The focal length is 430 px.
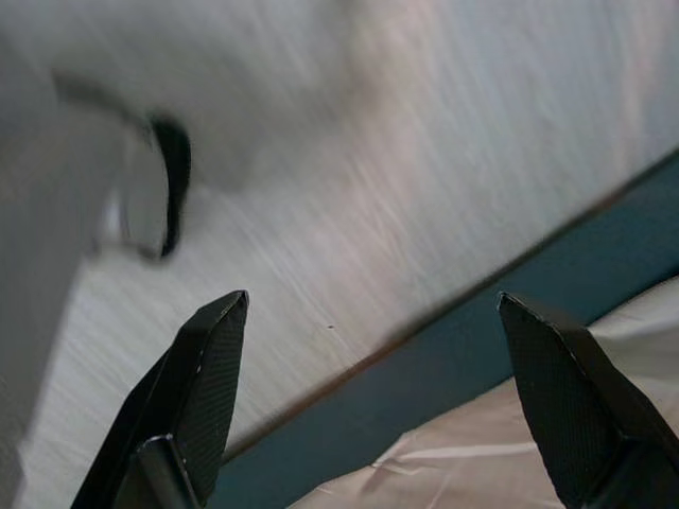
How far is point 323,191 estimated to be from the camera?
612mm

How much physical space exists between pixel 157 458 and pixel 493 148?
2.235 feet

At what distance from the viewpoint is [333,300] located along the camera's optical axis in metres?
0.668

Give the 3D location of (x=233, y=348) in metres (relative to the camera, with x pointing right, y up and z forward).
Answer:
(-0.024, -0.023, 0.098)

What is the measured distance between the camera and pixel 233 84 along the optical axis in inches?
21.12

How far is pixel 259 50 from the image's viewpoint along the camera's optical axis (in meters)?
0.530

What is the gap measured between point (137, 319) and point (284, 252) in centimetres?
23.2

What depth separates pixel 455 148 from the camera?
2.127ft

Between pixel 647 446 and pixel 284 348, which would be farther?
pixel 284 348

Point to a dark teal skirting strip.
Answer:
[445,392]

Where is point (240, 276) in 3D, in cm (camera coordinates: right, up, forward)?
(-14.7, -4.3, 63.5)

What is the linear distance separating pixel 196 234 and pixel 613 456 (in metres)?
0.570

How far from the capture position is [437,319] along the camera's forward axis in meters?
0.731

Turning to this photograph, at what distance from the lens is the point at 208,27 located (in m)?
0.518

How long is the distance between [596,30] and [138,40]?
646 mm

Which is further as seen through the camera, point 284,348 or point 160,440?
point 284,348

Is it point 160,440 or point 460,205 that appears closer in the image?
point 160,440

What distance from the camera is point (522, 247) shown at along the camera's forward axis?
72.6 centimetres
